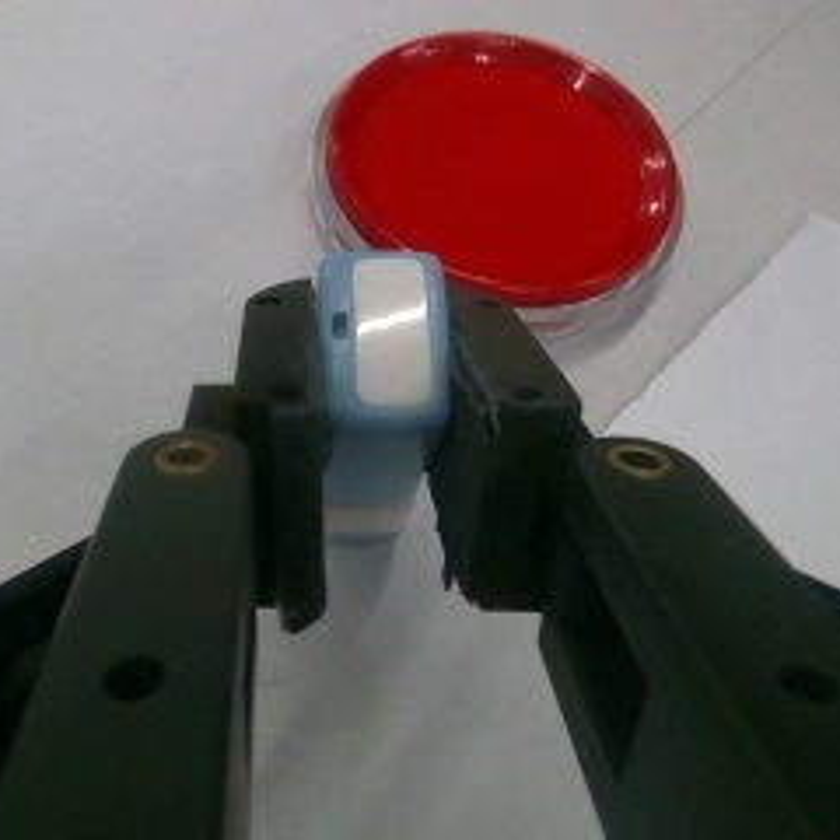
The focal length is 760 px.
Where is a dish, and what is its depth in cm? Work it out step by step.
Location: (498, 159)
Edge pixels: (338, 94), (669, 254)
Size in the image = sqrt((669 - 338)^2 + (254 - 94)^2) = 368 px
Physical size ≈ 7.7 cm
Distance = focal length * physical size / size in the image = 760 * 7.7 / 368 = 15.9 cm
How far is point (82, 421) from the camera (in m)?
0.143
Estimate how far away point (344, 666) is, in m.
0.126
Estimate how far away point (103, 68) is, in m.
0.184
